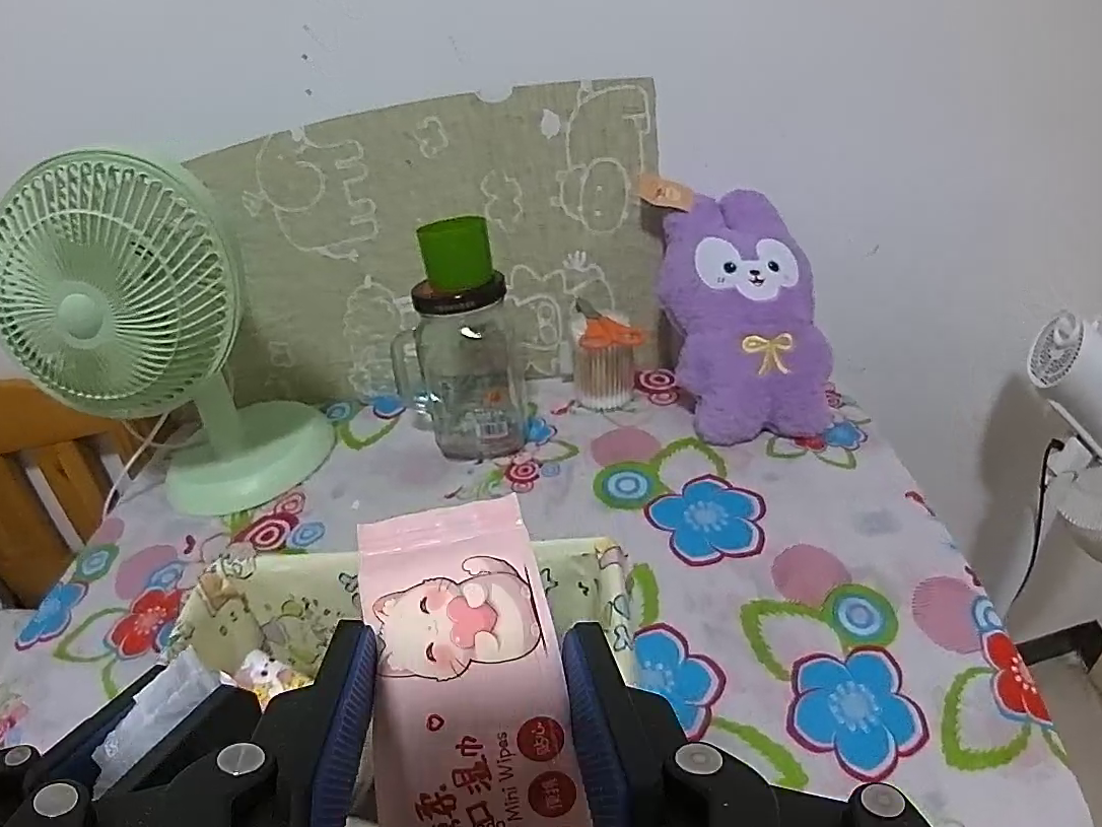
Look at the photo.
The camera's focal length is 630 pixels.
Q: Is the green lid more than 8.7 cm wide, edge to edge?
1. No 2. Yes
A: 1
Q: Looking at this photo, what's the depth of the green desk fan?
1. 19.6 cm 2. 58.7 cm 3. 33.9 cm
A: 3
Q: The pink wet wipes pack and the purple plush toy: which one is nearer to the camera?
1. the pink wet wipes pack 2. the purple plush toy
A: 1
